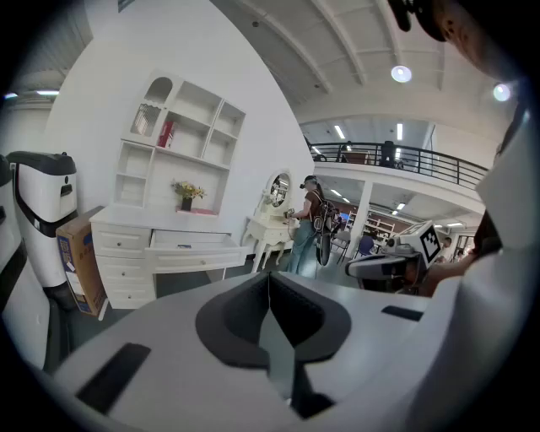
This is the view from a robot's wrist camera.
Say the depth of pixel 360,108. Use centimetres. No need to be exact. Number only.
324
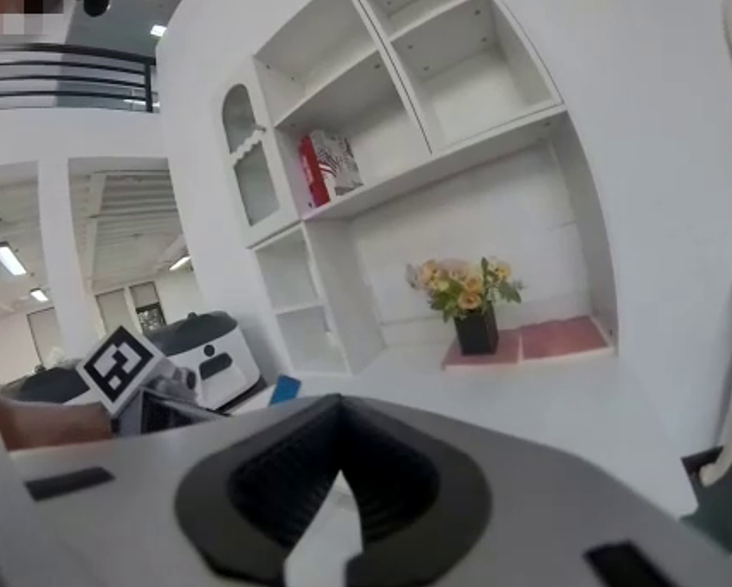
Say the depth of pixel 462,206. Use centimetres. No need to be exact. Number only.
72
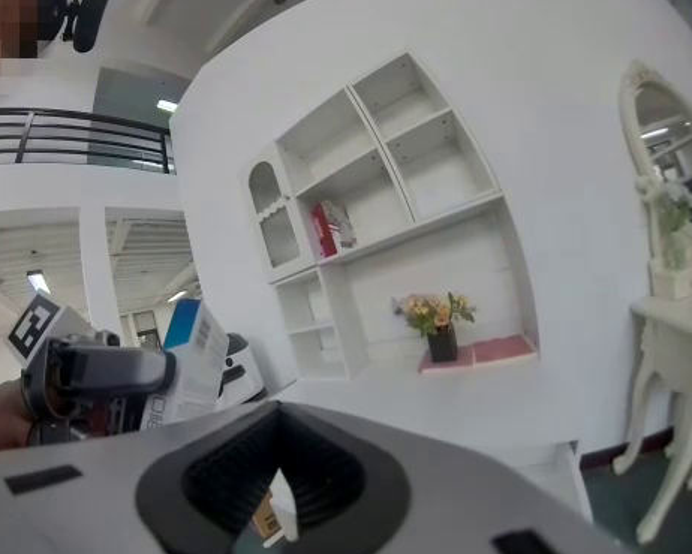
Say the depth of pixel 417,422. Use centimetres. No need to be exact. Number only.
53
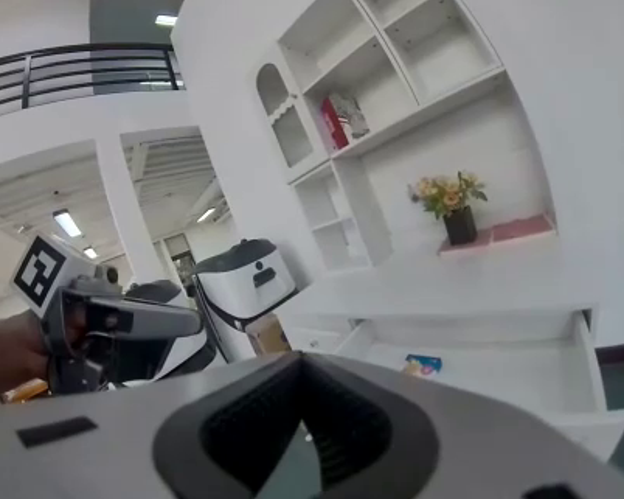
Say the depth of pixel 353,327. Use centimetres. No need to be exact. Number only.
70
